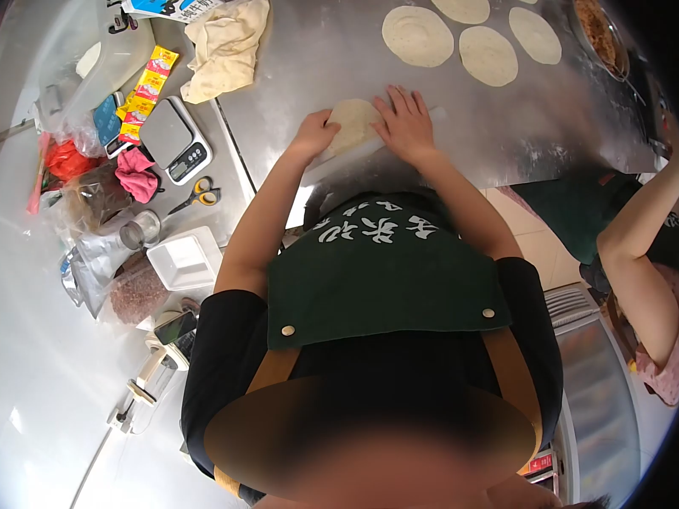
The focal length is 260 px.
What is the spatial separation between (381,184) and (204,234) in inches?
17.19

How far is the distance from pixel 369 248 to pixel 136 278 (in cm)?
67.5

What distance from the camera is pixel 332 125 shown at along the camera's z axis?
0.410 metres

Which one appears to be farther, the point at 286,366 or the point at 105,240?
the point at 105,240

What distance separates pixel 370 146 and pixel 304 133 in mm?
152

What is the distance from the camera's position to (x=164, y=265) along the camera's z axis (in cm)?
65.5

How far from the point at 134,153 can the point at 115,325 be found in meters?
0.551

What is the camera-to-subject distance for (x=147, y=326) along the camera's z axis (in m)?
0.690

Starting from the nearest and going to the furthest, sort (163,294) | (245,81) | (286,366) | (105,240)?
(286,366) < (245,81) < (105,240) < (163,294)

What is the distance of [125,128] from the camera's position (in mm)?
416

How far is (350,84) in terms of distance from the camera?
41.5 cm

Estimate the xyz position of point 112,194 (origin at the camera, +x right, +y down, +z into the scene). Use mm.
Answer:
(-620, -178, 503)

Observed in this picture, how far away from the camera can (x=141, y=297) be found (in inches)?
22.97

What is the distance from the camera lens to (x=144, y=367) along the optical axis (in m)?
0.609

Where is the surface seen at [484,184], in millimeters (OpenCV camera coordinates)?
(315, -148, 481)

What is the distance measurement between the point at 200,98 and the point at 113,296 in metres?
0.631

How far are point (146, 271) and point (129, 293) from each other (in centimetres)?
9.4

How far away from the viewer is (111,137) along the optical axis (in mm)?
442

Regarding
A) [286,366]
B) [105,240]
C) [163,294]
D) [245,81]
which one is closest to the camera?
[286,366]

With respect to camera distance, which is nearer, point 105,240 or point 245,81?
point 245,81

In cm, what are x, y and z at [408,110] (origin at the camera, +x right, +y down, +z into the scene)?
(12.7, -24.9, 39.2)

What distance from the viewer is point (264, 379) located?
202 mm
